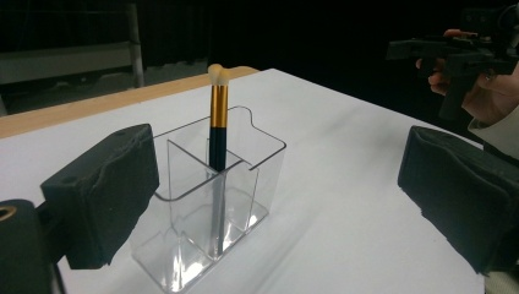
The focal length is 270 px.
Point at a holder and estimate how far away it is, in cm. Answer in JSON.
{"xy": [209, 205], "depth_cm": 17.4}
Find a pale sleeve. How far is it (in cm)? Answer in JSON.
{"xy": [500, 135], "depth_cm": 36.9}
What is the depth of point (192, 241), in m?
0.178
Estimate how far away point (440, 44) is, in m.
0.364
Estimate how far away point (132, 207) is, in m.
0.078
